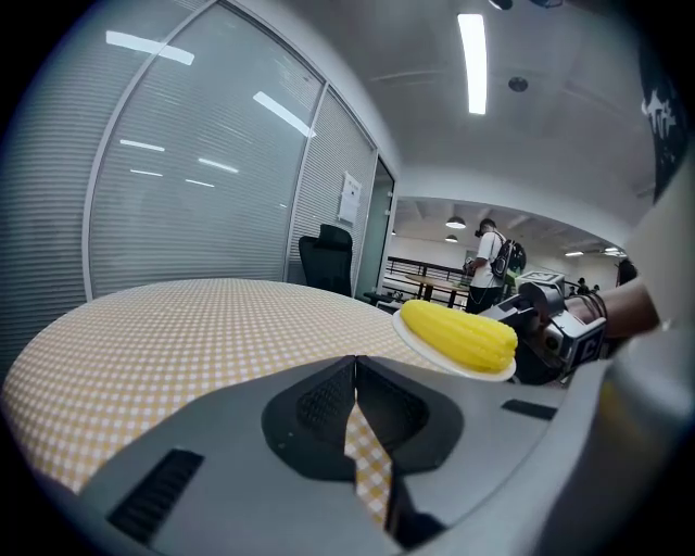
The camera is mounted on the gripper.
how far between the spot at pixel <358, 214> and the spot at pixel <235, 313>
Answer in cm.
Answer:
roughly 163.3 cm
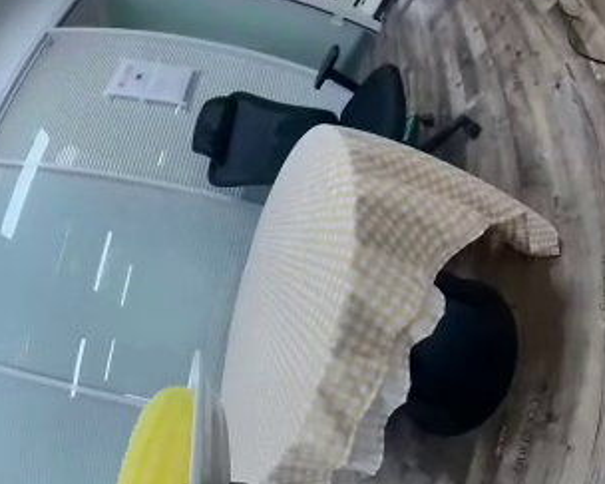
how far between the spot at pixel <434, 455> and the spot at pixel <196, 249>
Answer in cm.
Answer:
roughly 128.8 cm
